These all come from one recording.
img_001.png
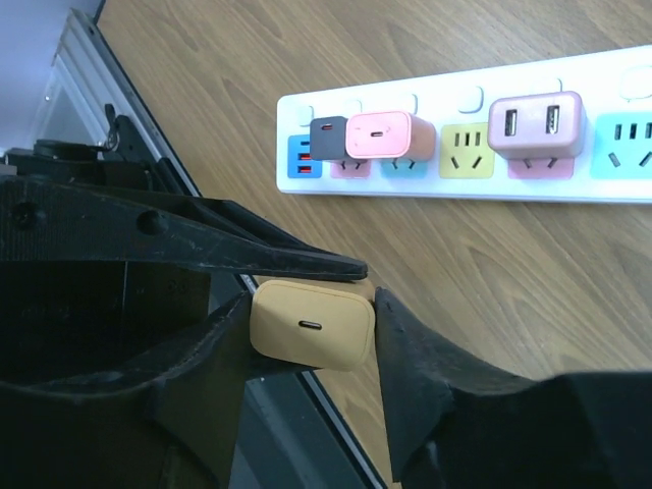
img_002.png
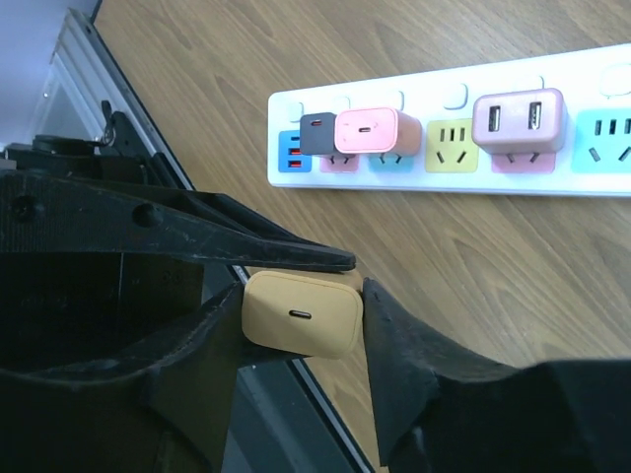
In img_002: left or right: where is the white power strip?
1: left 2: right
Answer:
2
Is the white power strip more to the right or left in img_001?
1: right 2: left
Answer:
1
